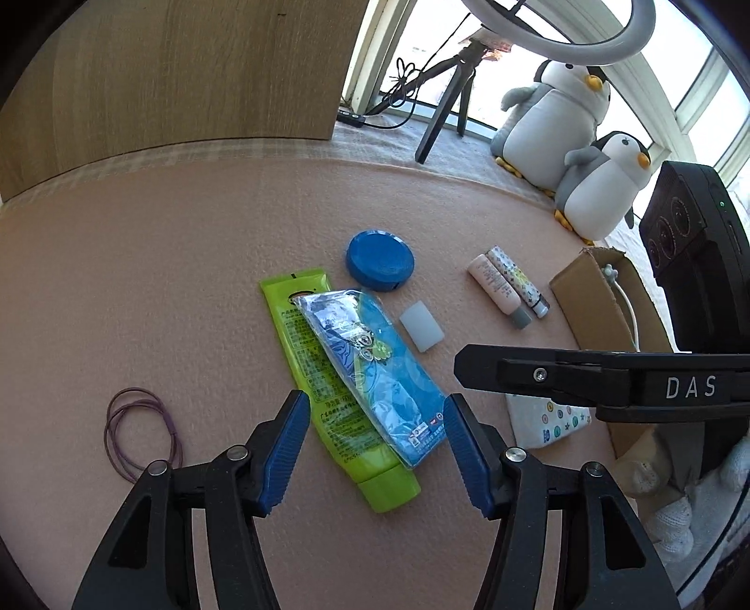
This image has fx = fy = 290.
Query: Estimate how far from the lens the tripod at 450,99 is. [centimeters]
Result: About 27.6 centimeters.
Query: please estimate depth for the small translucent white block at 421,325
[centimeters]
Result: It's about 18.9 centimeters away.
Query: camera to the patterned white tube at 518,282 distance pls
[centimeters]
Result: Approximately 24.8 centimeters.
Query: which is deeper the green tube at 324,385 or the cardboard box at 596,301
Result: The cardboard box is the farther one.
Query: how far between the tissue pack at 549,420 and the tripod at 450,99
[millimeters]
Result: 365 millimeters or so.
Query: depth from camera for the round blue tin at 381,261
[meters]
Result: About 0.201 meters from the camera.
